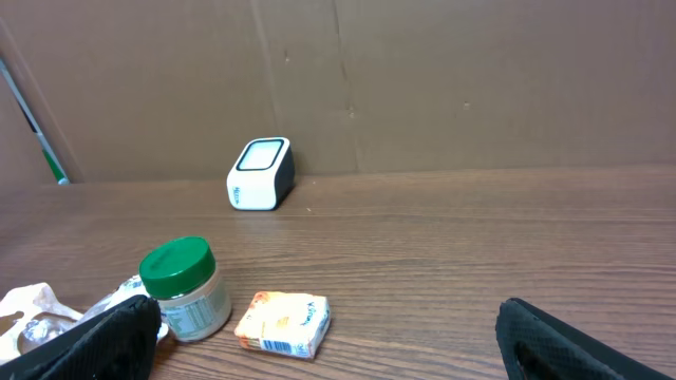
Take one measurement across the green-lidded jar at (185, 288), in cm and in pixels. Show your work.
True span ≈ 10.1 cm
Edges: (166, 242), (206, 336)
Span in the image = √((206 − 166)² + (336 − 242)²) = 102 px
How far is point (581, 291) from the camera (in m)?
0.320
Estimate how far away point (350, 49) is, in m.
0.566
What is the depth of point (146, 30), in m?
0.662
